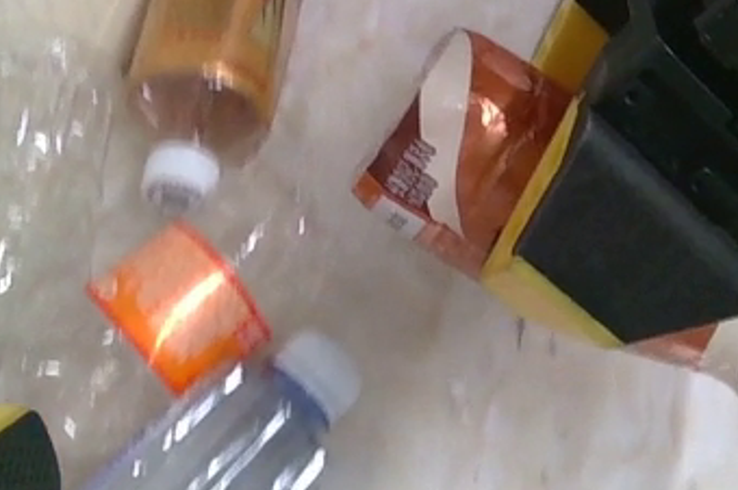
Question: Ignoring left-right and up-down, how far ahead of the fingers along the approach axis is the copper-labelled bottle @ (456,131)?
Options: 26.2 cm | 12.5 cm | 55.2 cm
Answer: 12.5 cm

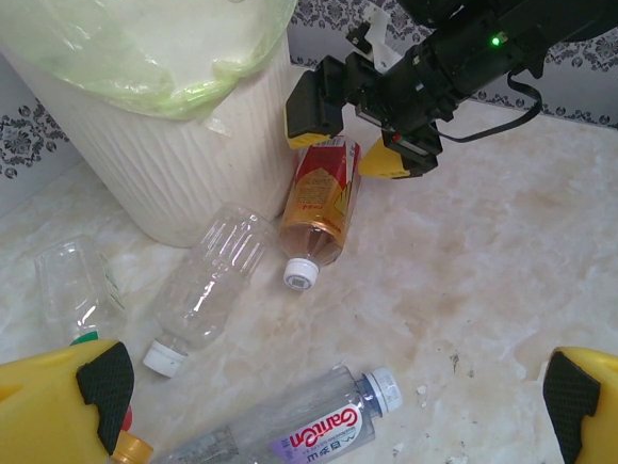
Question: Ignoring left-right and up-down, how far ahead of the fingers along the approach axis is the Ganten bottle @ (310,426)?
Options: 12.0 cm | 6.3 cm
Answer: 12.0 cm

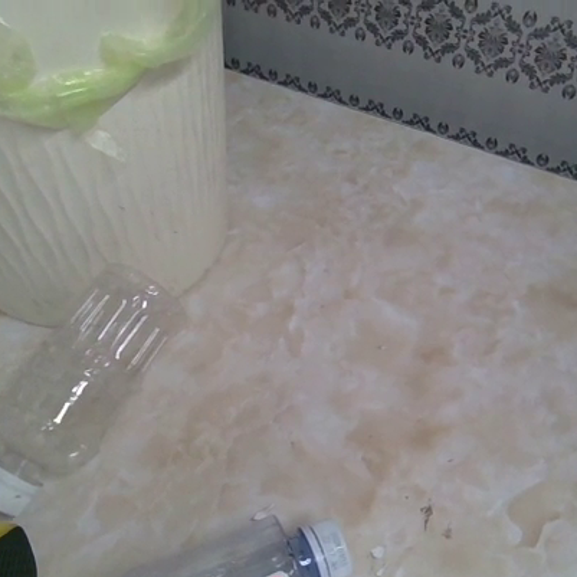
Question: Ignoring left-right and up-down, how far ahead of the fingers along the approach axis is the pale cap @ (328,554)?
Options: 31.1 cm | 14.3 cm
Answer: 14.3 cm

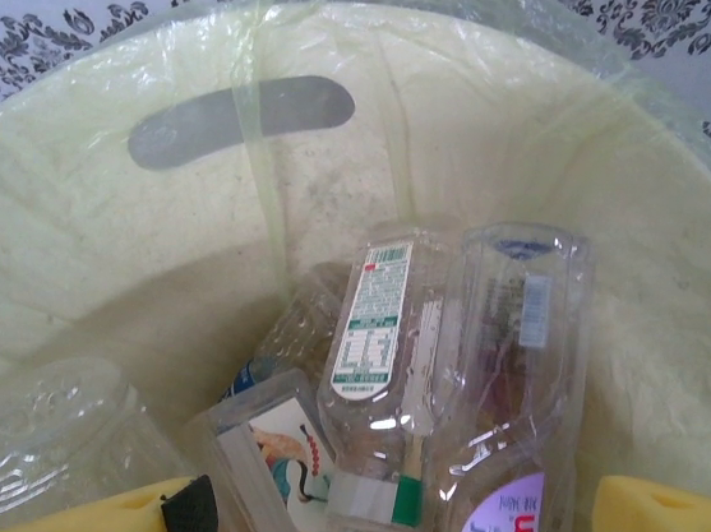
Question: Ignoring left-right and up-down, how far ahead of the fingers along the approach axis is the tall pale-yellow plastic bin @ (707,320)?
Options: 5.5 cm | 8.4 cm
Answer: 5.5 cm

